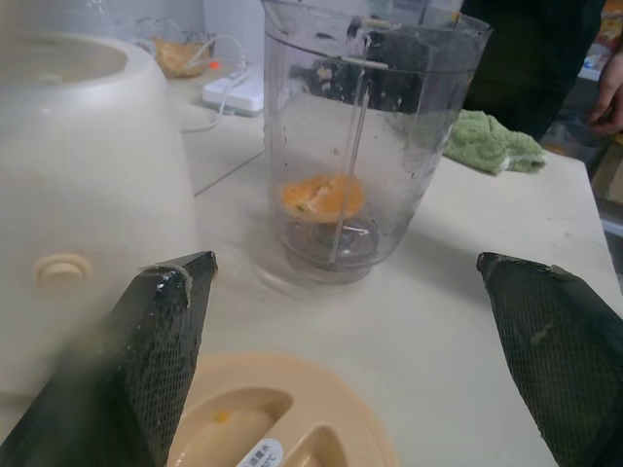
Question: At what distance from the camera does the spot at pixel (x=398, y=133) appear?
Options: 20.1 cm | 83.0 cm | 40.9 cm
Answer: 20.1 cm

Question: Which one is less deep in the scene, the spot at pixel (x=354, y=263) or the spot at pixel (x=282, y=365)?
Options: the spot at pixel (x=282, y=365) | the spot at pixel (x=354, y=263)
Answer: the spot at pixel (x=282, y=365)

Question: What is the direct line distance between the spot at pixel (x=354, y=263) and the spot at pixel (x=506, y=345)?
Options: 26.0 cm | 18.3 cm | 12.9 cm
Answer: 18.3 cm

